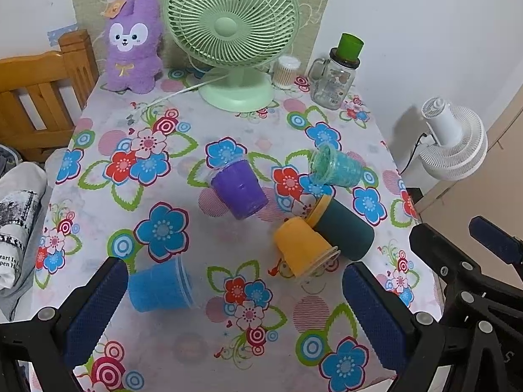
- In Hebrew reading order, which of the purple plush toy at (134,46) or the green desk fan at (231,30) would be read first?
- the green desk fan
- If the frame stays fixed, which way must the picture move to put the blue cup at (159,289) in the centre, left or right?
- right
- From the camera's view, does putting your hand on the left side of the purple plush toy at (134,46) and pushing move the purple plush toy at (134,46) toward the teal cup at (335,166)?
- yes
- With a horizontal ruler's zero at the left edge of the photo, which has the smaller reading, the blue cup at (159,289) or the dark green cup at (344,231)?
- the blue cup
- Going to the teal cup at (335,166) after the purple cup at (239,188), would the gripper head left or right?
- right
